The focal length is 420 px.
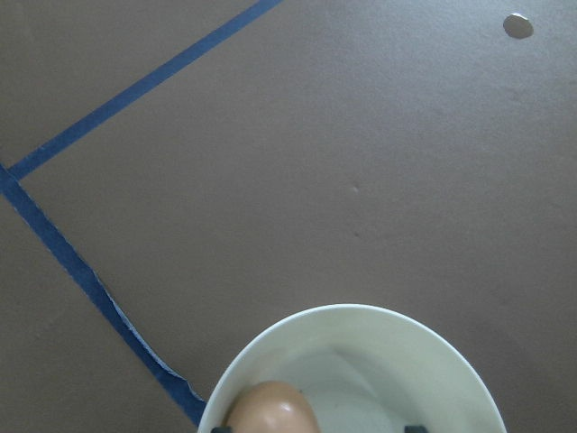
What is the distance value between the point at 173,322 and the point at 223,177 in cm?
8.5

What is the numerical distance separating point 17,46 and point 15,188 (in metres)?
0.099

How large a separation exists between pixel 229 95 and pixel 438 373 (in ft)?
0.641

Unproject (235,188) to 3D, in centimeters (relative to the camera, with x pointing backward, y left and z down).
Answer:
(-24.2, 3.0, -1.7)

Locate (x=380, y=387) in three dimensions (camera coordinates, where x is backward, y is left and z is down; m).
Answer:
(-0.206, -0.045, 0.083)

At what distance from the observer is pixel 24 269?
0.710 ft

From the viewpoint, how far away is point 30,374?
20.0 cm

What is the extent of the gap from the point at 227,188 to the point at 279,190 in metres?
0.030

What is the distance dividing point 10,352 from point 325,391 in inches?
6.09

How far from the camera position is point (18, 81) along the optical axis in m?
0.254

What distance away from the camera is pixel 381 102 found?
0.271 m

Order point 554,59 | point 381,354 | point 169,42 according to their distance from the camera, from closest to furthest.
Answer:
point 381,354
point 169,42
point 554,59

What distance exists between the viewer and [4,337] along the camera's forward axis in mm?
204

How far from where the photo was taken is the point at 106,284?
217 millimetres

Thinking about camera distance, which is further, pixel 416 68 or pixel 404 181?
pixel 416 68

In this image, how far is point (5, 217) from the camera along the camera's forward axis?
22.5 centimetres

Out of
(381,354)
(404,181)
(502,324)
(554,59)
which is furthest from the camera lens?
(554,59)

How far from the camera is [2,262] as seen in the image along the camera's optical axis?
0.217m

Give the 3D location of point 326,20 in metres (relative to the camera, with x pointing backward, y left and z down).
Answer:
(-0.290, -0.027, -0.137)

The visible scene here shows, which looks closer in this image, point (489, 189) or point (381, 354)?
point (381, 354)

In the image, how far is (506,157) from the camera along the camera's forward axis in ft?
0.865

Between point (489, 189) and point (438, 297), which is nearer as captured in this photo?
point (438, 297)

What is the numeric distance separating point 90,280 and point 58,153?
0.257 feet
